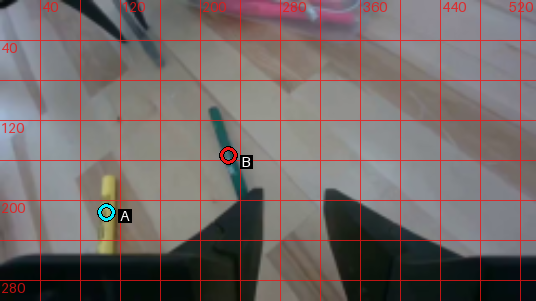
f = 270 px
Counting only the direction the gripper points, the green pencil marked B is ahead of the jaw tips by 4 inches.
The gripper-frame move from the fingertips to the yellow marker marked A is 5 inches left, 2 inches down and 3 inches forward.
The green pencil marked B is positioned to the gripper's left.
